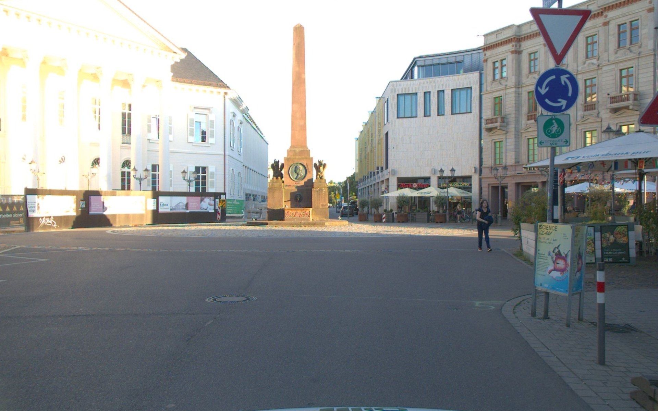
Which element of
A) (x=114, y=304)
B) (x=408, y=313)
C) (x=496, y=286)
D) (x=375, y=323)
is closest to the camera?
(x=375, y=323)

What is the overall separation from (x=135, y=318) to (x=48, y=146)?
144ft

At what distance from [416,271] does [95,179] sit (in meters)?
43.7

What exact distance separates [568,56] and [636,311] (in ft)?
12.1

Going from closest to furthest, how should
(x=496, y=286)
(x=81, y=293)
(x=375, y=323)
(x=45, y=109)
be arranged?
1. (x=375, y=323)
2. (x=81, y=293)
3. (x=496, y=286)
4. (x=45, y=109)

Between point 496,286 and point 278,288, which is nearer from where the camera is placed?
point 278,288

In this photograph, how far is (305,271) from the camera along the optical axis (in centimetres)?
1218

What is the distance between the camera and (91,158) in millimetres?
48610

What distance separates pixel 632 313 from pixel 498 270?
502 centimetres

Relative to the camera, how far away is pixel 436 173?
189 feet

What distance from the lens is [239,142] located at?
68337 millimetres

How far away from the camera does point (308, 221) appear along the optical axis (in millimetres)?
31397

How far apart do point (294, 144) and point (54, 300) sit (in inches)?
997

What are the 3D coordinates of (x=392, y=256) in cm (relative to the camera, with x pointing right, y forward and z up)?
(168, 1586, -148)

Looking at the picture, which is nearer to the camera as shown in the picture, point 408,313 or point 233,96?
point 408,313

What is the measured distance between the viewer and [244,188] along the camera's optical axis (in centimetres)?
7535

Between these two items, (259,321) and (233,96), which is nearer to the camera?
(259,321)

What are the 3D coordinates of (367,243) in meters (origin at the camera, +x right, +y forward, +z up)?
(1.22, 20.24, -1.44)

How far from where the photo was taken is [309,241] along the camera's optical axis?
20644mm

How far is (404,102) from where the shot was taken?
195ft

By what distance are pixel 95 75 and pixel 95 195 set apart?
1419 cm

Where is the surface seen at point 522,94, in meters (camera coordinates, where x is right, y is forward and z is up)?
(17.24, 50.68, 9.42)

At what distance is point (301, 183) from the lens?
108 ft
